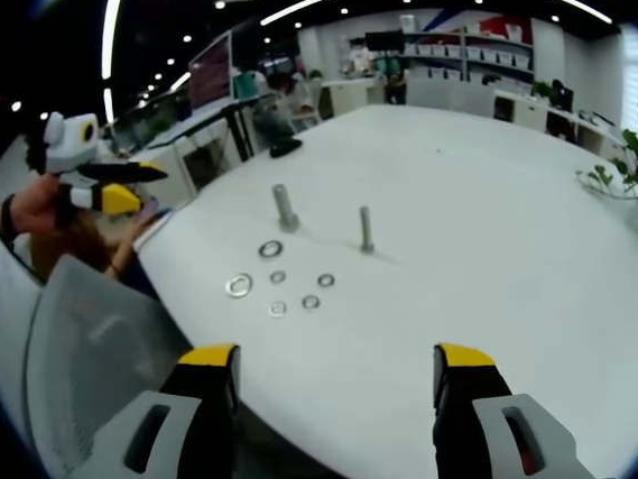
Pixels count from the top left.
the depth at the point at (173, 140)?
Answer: 50 cm
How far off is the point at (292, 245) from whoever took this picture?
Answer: 32 cm
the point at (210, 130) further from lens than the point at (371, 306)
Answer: yep
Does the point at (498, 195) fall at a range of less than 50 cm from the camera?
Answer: yep
